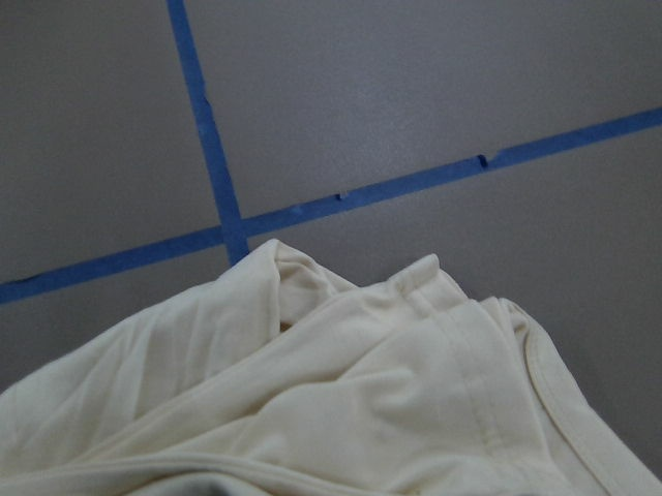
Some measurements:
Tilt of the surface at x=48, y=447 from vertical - 82 deg
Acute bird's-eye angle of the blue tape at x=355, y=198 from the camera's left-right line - 17 deg
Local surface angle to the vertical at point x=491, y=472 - 70 deg
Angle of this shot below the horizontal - 66 deg
